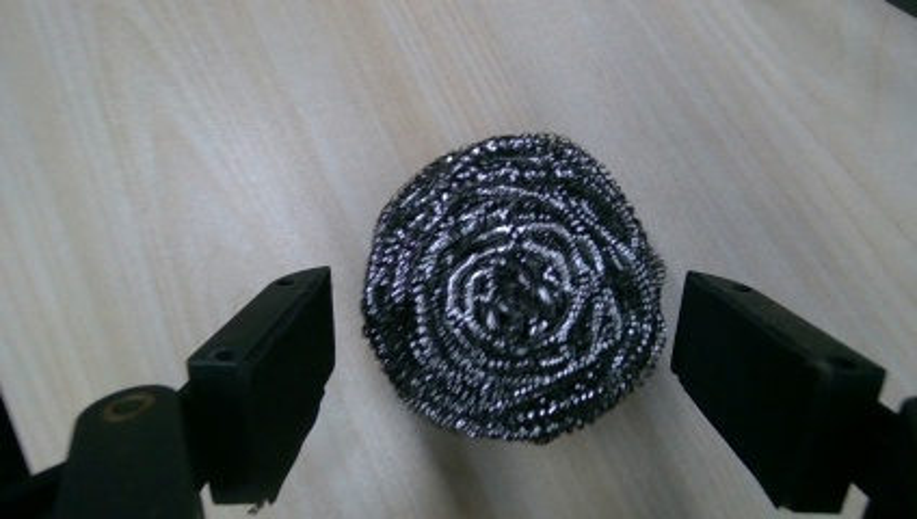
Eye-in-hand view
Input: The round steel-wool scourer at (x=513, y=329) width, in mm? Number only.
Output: 54
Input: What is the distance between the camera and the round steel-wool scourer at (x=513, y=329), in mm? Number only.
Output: 84
